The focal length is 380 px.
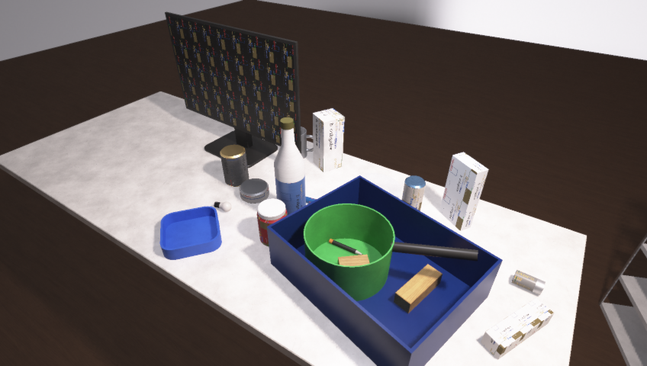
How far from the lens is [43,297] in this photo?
157.9 cm

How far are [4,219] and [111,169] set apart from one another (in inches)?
47.17

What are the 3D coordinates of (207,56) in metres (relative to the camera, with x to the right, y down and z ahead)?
(-0.367, -0.398, 1.213)

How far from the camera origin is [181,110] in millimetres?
1603

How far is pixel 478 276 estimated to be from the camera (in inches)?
33.04

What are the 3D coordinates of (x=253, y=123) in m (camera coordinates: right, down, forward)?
(-0.224, -0.192, 1.235)

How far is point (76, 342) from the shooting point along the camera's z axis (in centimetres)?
142.0

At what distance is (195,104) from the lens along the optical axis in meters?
1.38

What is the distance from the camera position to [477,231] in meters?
1.02

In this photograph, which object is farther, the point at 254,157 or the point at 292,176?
the point at 254,157

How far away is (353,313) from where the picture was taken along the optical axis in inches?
27.99

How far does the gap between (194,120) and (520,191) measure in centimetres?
177.3

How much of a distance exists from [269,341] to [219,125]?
94.7 centimetres

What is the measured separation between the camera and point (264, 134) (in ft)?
4.04

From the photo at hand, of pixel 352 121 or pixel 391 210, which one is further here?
pixel 352 121

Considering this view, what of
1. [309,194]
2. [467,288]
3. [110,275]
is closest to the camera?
[467,288]

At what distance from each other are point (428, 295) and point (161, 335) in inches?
42.52

